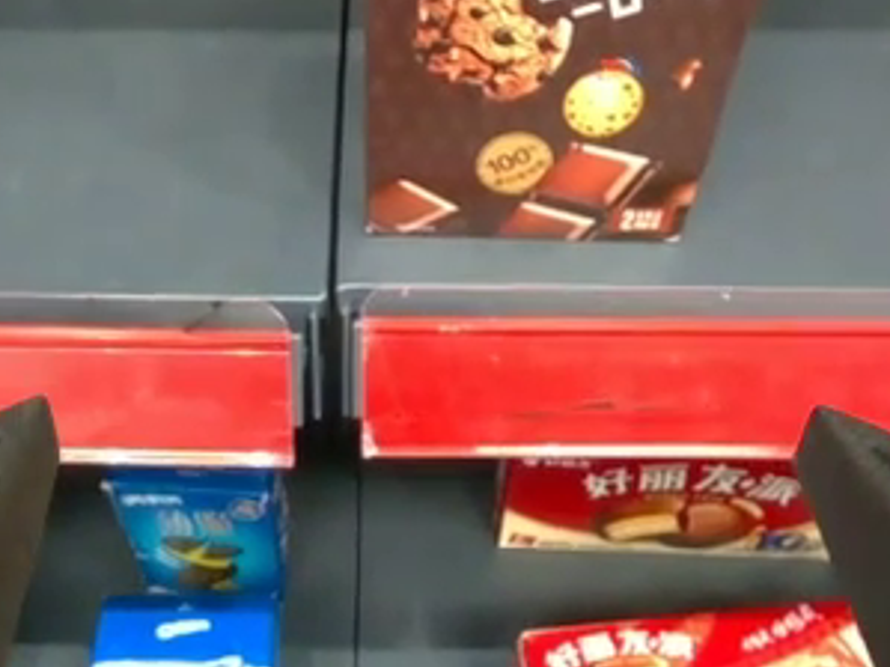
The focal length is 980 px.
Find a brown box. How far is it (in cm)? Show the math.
Position in the image: (558, 34)
Edge pixels: (367, 84), (727, 84)
Span in pixels = 727 - 367 = 360 px
Actual span: about 9.0 cm
Distance from the camera = focal length * actual span / span in pixels = 980 * 9.0 / 360 = 24.5 cm
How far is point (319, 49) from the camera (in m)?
0.35
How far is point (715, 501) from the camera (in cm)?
62.7
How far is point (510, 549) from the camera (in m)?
0.67
